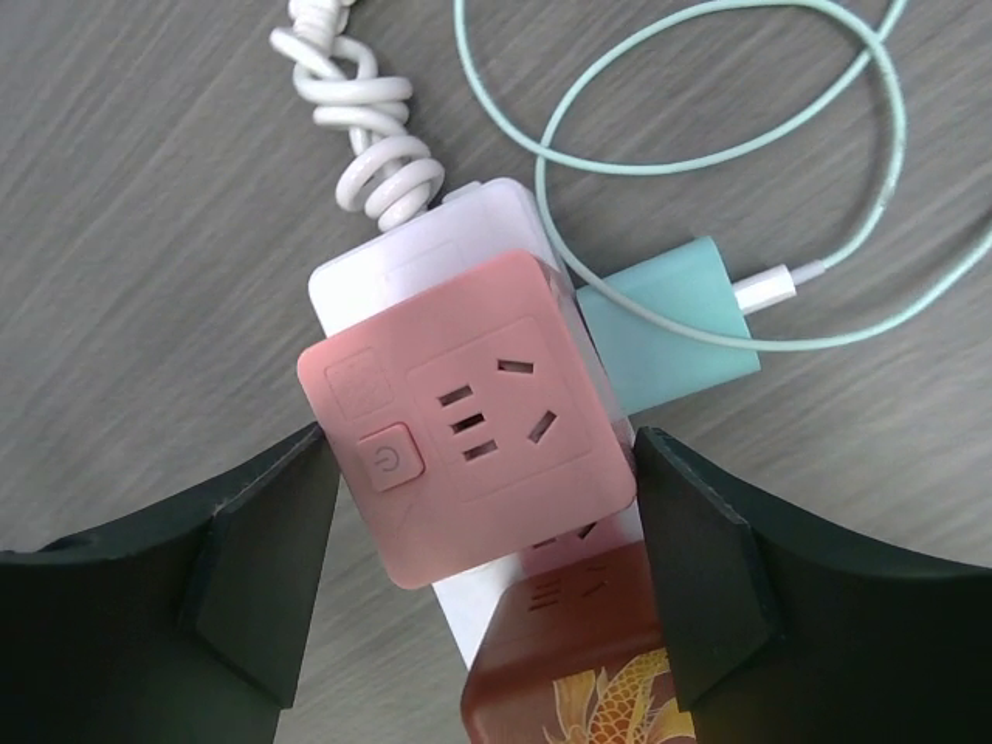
Is the list [the pink plug seen at (459,409), the teal plug seen at (656,365)] already sorted by image x from largest to smallest, with x growing rightward?

no

Of the teal plug seen at (656,365) or the pink plug seen at (459,409), which one would someone be wrong to call the one on the left in this photo?

the teal plug

